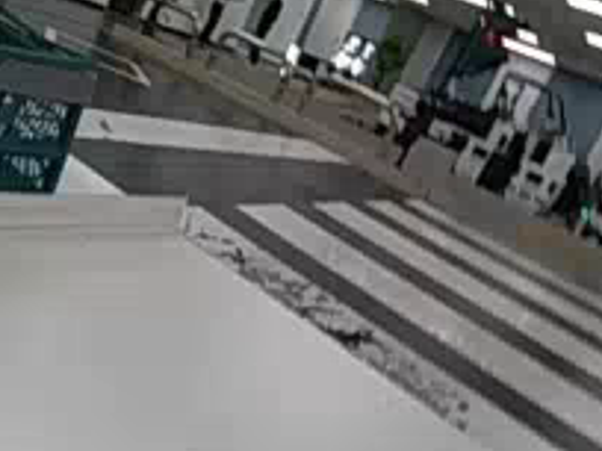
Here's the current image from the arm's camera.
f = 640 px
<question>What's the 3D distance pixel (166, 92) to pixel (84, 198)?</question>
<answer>approximately 5.72 meters</answer>
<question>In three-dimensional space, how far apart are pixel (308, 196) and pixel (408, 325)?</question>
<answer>approximately 1.73 meters</answer>
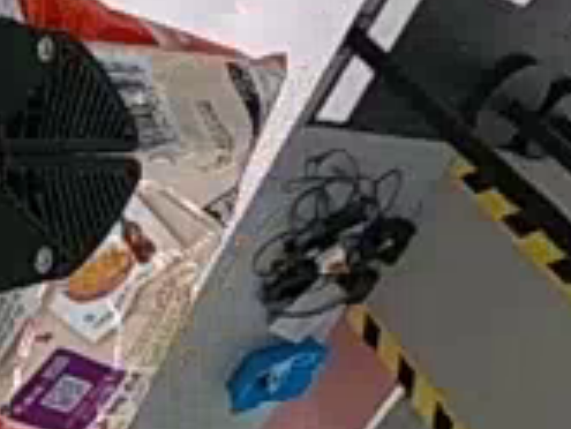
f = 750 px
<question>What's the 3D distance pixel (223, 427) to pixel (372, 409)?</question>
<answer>approximately 1.07 meters</answer>
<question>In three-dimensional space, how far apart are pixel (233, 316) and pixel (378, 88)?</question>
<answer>approximately 0.79 meters</answer>
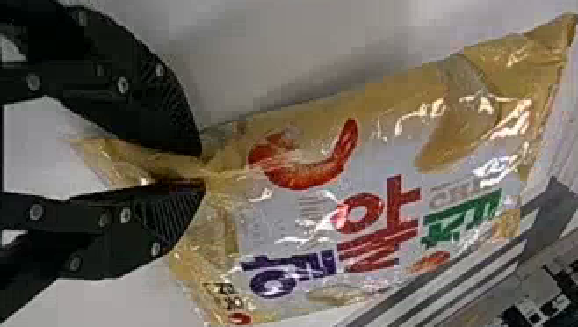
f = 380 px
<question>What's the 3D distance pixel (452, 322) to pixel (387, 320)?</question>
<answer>approximately 2.67 meters</answer>
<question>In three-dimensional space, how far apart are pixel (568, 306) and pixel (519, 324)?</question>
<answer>approximately 1.04 meters</answer>
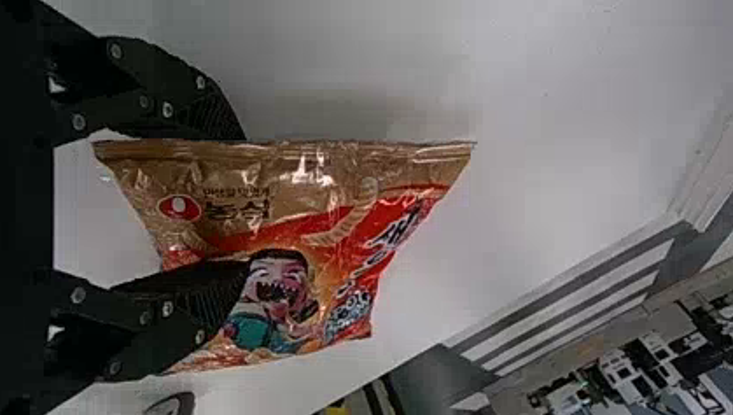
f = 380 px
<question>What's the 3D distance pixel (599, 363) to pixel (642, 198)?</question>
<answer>approximately 9.06 meters</answer>
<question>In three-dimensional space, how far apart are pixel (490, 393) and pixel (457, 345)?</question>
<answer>approximately 2.98 meters</answer>
